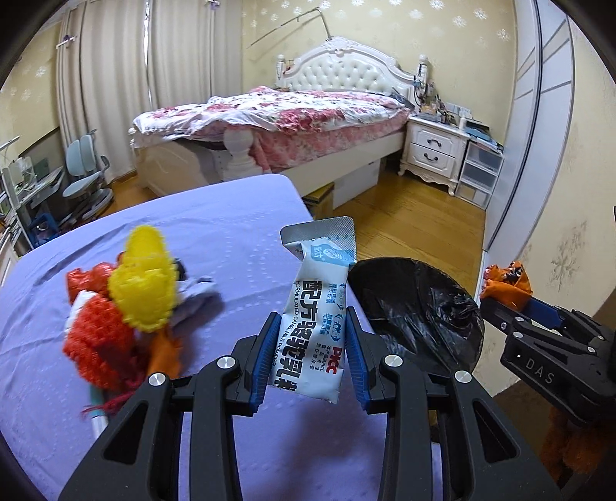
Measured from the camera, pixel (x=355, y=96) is 150.5 cm away.
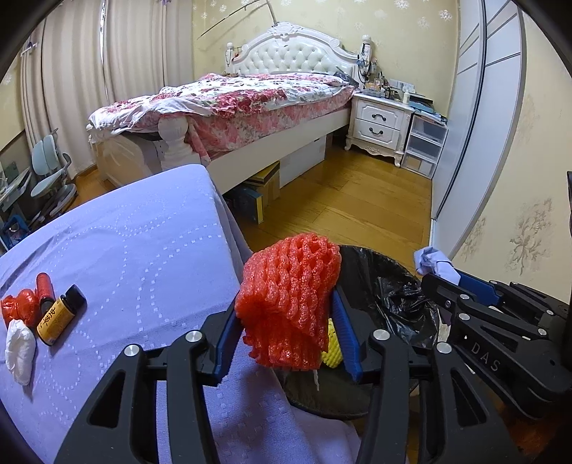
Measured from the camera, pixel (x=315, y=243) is 10.8 cm away.
